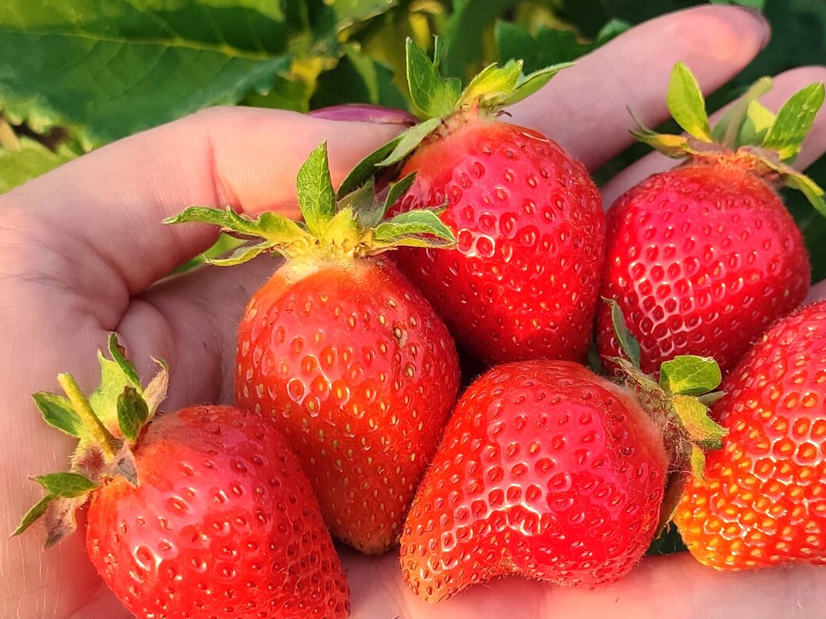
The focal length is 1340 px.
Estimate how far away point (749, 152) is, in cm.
16.4
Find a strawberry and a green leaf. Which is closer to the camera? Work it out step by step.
Strawberry: pixel (344, 348), depth ≈ 14.6 cm
Green leaf: pixel (120, 4), depth ≈ 18.4 cm
Comparison: 14.6 < 18.4
Closer to the camera: strawberry
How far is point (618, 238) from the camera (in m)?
0.165
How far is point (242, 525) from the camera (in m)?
0.138
